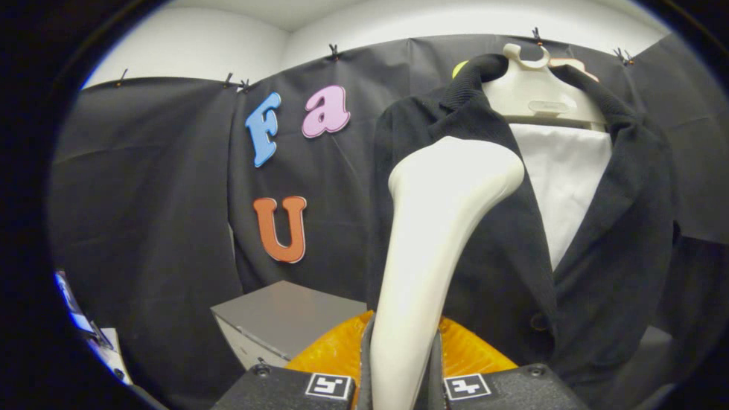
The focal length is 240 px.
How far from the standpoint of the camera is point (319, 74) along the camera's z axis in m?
0.816

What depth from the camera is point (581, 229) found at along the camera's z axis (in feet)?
0.483

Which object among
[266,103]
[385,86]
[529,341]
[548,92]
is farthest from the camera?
[266,103]

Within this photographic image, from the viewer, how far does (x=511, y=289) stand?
0.545 feet

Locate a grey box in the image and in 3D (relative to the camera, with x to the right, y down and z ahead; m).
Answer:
(278, 318), at (-0.223, 0.308, 0.498)

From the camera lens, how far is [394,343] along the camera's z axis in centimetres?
9.6

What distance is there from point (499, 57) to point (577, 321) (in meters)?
0.361

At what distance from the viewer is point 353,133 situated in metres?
0.763

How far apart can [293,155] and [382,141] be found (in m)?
0.671

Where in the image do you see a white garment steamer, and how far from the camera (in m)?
(436, 229), 0.114 m

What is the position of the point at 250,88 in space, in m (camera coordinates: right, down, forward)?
(-0.604, -0.665, 0.964)

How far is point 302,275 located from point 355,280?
23.6cm

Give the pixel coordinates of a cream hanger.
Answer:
(536, 91)

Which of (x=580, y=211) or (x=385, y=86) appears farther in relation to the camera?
(x=385, y=86)

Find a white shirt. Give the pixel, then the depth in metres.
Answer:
[567,177], 0.164 metres

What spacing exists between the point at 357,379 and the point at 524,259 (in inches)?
6.45

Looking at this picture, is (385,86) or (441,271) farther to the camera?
(385,86)

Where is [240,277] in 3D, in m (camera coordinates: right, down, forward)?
(-0.613, 0.381, 0.986)

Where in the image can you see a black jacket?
(614, 244)

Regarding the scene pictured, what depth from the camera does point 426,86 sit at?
2.176ft

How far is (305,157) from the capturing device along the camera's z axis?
0.838 m

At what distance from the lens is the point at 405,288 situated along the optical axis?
0.355 feet
